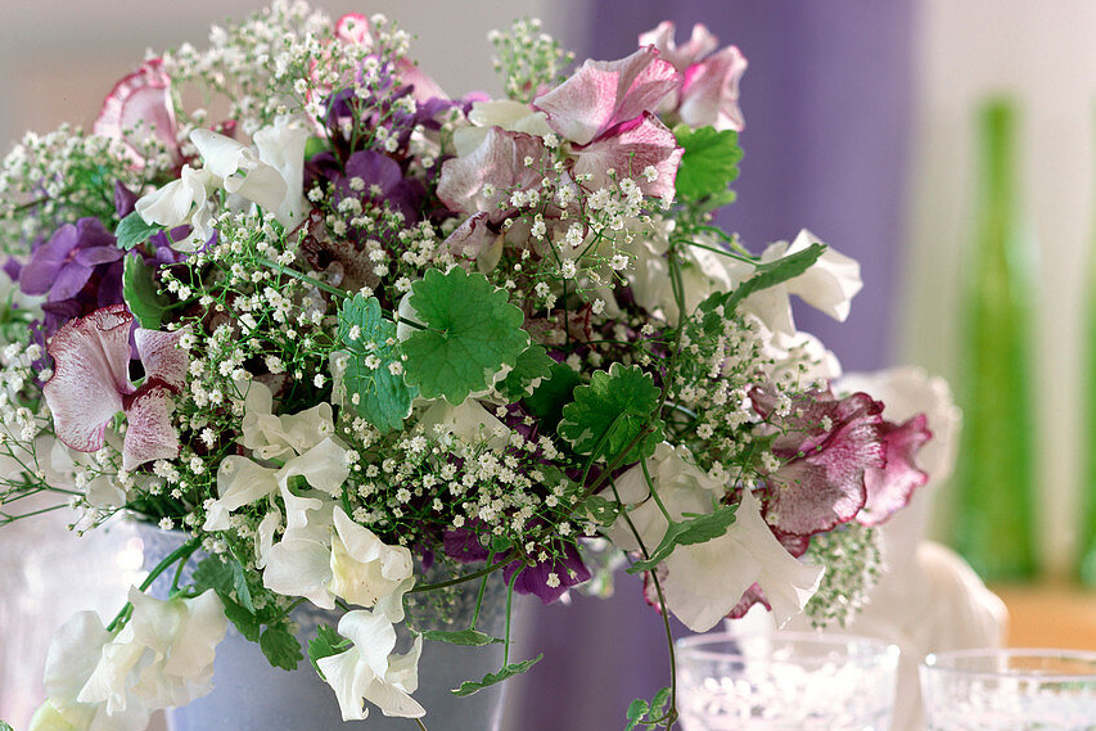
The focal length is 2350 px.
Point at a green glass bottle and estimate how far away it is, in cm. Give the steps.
Location: (996, 365)
Edges: (996, 98), (996, 577)
Size in the image = 577 - 98 = 479 px
True size: about 36.9 cm
Distance = focal length * true size / size in the image = 2350 * 36.9 / 479 = 181.0 cm
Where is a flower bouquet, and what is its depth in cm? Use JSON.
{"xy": [361, 365], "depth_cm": 67.3}
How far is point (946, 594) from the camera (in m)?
0.906
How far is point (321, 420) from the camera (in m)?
0.690
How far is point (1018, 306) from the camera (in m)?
1.794
